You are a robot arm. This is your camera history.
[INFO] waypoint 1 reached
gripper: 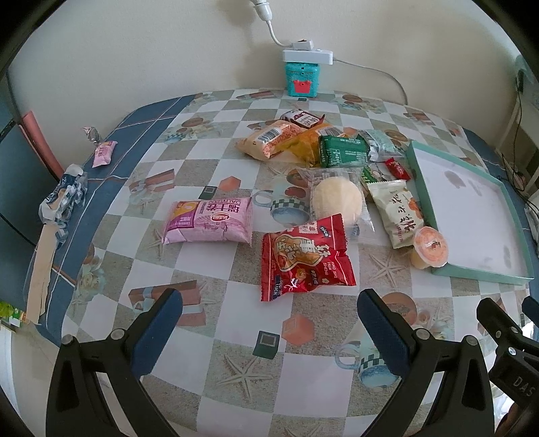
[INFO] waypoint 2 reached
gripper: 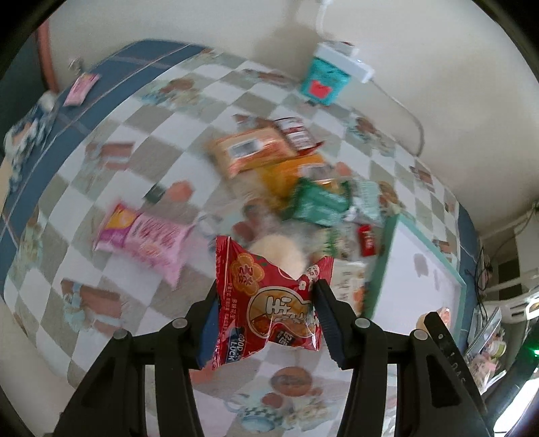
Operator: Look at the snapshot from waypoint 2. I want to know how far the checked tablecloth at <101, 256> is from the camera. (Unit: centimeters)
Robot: Somewhere near 17.5 cm.
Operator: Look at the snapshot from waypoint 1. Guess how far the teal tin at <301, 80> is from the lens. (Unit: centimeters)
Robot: 38.0 cm or so.
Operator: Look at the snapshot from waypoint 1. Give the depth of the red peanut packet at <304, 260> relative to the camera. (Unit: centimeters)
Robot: About 16.9 cm from the camera.
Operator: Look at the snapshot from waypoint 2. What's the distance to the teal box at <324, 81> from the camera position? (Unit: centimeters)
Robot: It's about 31.0 cm away.
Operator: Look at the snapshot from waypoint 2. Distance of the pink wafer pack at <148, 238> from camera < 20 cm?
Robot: Yes.
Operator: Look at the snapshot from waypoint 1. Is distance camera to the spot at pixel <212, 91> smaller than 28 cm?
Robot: No.
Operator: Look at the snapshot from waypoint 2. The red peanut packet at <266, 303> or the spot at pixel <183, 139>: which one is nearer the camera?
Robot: The red peanut packet at <266, 303>, I think.
